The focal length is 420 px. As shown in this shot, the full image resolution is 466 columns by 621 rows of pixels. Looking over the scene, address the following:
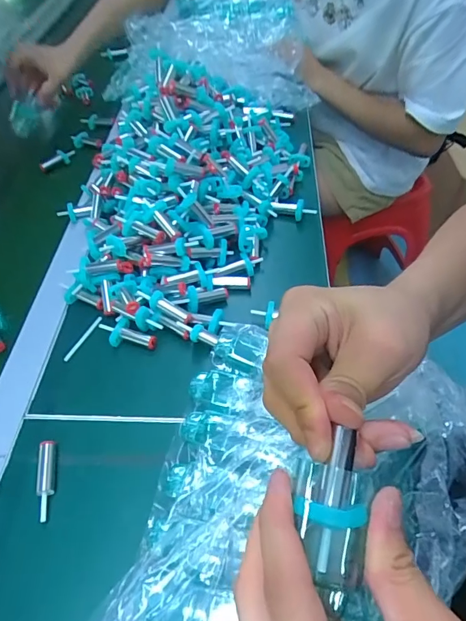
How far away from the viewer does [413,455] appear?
0.322 m

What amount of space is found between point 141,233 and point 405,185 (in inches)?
24.53

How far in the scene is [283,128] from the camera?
0.661 meters

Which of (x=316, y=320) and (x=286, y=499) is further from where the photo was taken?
(x=316, y=320)

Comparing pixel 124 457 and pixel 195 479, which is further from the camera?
pixel 124 457

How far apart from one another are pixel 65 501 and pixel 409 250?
3.243 feet

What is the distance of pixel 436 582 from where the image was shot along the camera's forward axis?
0.266 m

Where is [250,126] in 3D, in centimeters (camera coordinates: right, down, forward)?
(2.6, -26.4, 59.8)

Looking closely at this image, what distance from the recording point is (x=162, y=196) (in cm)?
49.5

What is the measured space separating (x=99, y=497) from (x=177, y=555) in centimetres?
9.3

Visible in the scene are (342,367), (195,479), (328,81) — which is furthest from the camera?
(328,81)

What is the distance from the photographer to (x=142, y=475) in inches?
13.96

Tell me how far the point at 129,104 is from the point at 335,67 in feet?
1.249

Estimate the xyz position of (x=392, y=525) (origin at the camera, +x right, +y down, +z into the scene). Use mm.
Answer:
(64, 87, 168)

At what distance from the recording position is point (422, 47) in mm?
613

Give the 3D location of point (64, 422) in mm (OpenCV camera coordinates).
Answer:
(-156, 104, 384)

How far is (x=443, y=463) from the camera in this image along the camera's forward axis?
1.054ft

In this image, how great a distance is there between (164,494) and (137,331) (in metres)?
0.168

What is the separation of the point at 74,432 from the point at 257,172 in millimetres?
374

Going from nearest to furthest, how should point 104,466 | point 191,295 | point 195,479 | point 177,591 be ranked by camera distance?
point 177,591, point 195,479, point 104,466, point 191,295

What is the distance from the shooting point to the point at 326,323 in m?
0.209

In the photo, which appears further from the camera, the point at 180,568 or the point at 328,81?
the point at 328,81

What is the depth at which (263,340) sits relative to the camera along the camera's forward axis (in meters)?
0.394
